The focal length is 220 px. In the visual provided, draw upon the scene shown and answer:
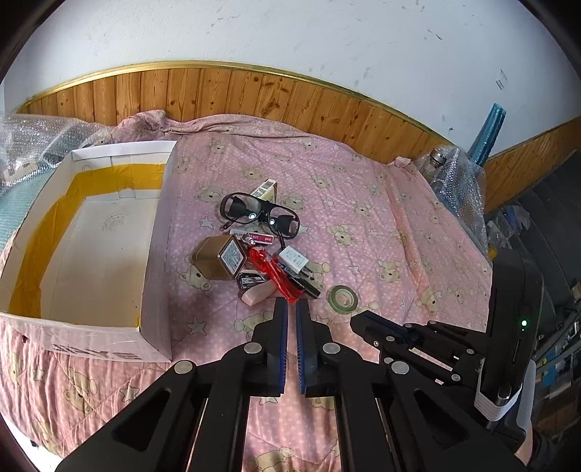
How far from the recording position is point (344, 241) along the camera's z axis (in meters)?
0.434

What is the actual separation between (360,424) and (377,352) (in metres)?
0.290

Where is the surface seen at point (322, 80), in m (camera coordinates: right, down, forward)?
(0.096, -0.498, 0.532)

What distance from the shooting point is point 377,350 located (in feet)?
0.946

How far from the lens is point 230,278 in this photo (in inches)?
11.28

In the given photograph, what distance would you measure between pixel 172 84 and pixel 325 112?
48.3cm

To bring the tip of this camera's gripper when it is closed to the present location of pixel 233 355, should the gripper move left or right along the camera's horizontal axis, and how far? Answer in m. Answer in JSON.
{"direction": "left", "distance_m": 0.021}

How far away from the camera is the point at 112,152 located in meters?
0.261

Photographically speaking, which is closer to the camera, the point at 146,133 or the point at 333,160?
the point at 146,133

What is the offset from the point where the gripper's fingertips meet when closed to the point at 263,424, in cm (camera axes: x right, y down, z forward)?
(-3.0, 17.0, 6.3)

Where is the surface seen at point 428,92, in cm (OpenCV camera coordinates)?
(52.0, -57.6, 56.5)

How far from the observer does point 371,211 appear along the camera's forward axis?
0.536 m

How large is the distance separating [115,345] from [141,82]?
2.220 feet

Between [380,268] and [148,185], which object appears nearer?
[148,185]

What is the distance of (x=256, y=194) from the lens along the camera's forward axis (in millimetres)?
378

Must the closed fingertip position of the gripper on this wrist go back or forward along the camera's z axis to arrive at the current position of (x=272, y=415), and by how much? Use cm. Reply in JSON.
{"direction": "forward", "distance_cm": 7.3}

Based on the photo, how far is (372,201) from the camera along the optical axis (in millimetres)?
575

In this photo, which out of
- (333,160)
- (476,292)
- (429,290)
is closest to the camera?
(429,290)

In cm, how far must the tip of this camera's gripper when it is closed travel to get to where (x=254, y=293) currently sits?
16.8

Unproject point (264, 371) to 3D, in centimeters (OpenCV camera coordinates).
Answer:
(-0.9, 4.6, 7.2)

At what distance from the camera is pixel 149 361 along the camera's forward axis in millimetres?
195

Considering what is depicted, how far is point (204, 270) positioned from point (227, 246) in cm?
5.2

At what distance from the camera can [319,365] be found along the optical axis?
0.074 metres

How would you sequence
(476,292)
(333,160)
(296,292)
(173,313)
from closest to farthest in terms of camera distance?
(173,313), (296,292), (476,292), (333,160)

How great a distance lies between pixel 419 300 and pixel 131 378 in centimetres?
48.9

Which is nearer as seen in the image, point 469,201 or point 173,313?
point 173,313

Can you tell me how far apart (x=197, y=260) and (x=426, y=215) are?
0.663 m
